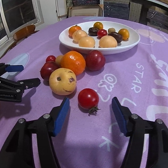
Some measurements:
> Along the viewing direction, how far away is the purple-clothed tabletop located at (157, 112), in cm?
Around 11.3 centimetres.
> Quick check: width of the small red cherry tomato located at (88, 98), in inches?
Around 1.2 inches.
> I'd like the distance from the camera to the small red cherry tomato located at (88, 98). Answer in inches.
Around 4.5 inches.
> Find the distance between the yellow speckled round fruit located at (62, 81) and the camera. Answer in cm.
Around 12.6 centimetres.
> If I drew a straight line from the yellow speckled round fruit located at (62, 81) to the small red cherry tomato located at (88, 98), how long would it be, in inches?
Around 1.8 inches.
